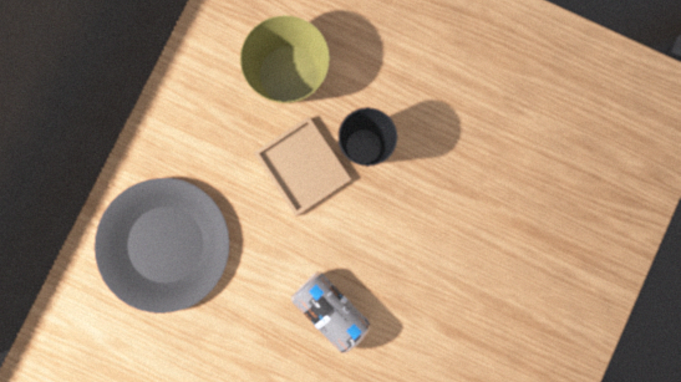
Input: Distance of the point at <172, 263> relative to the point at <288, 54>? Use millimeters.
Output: 403
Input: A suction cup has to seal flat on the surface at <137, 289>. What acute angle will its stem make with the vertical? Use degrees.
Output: 24
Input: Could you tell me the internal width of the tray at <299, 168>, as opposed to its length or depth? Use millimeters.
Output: 97
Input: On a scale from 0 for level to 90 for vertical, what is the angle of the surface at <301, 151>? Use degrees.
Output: 0
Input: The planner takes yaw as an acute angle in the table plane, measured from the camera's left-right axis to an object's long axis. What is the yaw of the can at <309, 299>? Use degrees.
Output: 46
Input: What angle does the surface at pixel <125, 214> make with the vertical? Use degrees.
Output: 67
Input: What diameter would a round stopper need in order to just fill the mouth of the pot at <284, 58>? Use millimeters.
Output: 136
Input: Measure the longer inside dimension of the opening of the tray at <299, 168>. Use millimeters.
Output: 114
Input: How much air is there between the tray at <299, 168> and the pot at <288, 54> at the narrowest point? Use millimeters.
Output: 28
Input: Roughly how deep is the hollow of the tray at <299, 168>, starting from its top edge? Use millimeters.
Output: 12
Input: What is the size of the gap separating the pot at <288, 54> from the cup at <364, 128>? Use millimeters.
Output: 65
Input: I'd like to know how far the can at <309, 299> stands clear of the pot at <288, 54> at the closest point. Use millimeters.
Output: 270
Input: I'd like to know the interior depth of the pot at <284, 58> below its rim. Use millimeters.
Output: 82
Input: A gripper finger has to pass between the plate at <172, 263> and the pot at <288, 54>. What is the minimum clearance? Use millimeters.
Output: 183
